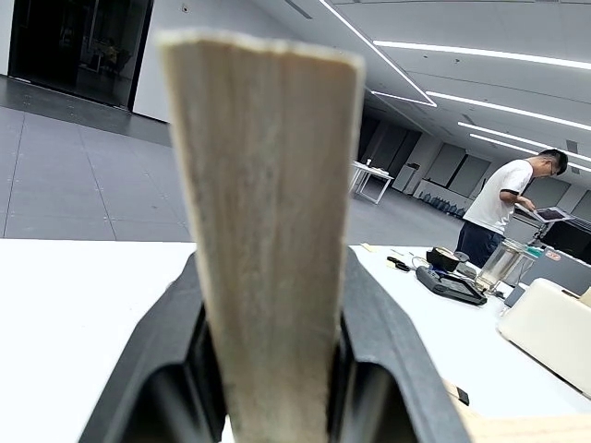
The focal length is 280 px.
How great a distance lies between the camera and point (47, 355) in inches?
9.13

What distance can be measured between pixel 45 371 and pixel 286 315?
272 mm

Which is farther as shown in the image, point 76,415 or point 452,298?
point 452,298

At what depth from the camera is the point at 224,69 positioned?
4.6cm

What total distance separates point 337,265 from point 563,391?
73.7 centimetres

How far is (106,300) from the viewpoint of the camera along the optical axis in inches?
12.10

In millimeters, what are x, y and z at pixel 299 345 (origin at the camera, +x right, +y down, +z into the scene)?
(2, 23, 57)

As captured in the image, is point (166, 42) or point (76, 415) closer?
point (166, 42)

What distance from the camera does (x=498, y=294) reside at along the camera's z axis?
2.795 ft

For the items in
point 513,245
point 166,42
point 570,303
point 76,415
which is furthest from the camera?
point 513,245

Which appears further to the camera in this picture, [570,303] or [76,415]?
[570,303]

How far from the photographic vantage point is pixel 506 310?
2.354 feet

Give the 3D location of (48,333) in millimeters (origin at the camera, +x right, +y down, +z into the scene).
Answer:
(-217, 91, 249)

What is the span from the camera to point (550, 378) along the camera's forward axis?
54.3cm

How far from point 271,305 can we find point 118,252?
0.41 meters

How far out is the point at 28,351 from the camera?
22.8cm

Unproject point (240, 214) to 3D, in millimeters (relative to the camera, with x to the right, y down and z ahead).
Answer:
(-10, -3, 53)

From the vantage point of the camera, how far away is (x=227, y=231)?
0.05 metres

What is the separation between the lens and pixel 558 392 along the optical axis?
0.50 meters

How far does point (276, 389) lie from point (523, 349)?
0.78 m

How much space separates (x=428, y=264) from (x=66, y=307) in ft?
2.78

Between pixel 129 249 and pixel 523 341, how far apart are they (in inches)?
31.37

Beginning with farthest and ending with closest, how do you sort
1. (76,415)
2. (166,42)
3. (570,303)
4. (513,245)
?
(513,245) > (570,303) > (76,415) > (166,42)
